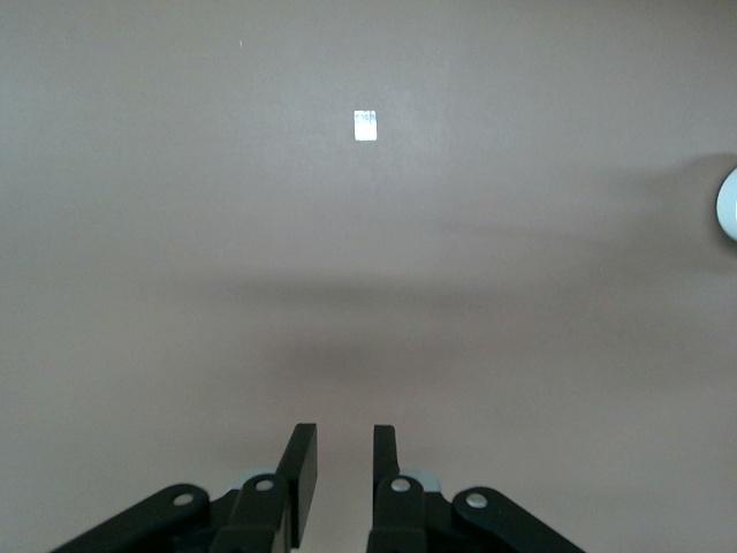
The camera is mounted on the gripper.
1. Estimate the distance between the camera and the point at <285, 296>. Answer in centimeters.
54.4 centimeters.
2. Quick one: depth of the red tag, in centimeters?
No red tag visible.
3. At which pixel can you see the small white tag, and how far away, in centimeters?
<365, 123>, 49.9 centimeters
